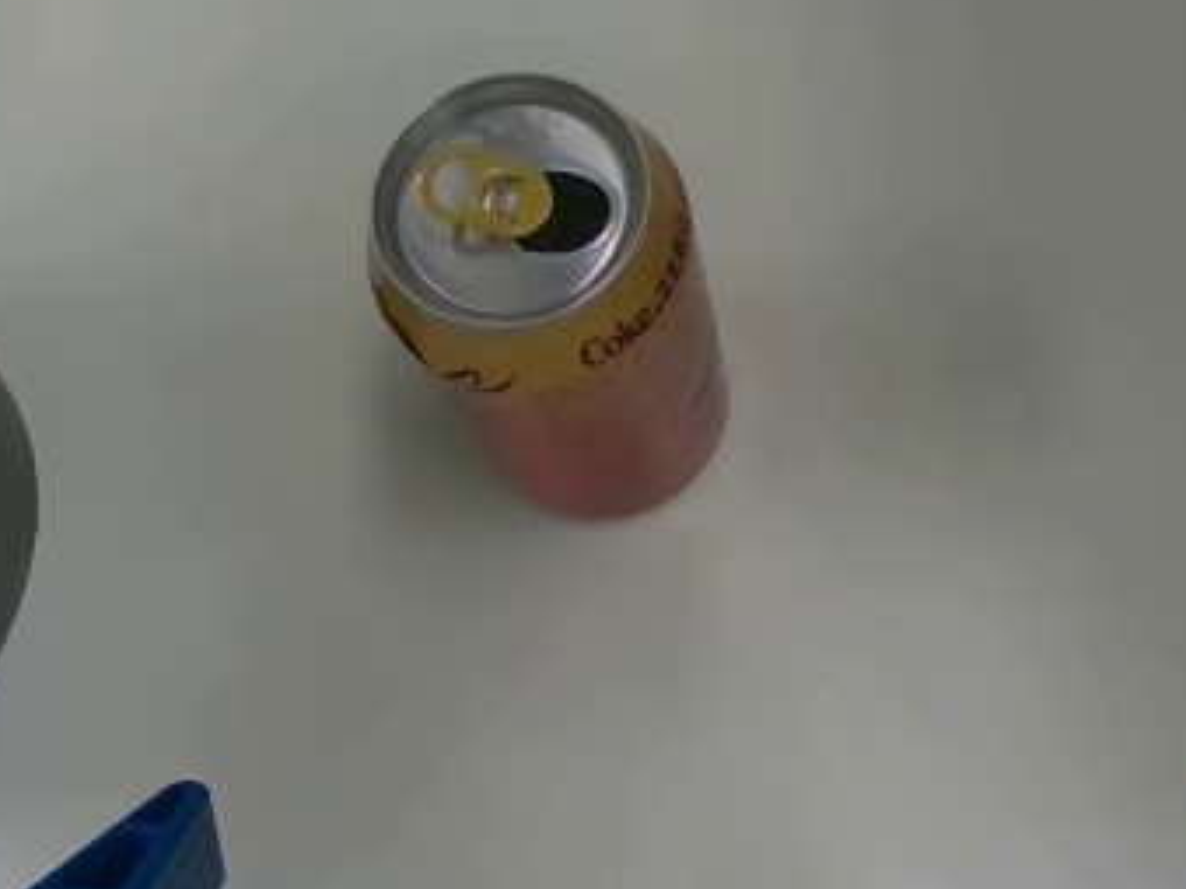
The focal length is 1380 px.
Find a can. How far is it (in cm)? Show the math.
Location: (558, 267)
Endpoints: (448, 384), (683, 196)
Span in pixels = √((683 − 448)² + (384 − 196)²) = 301 px
Real span ≈ 5.9 cm
Distance from the camera = focal length × real span ÷ span in pixels = 1380 × 5.9 ÷ 301 = 27.0 cm
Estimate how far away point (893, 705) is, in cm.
34.5
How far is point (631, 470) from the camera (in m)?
0.326
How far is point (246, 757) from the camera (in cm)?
35.5
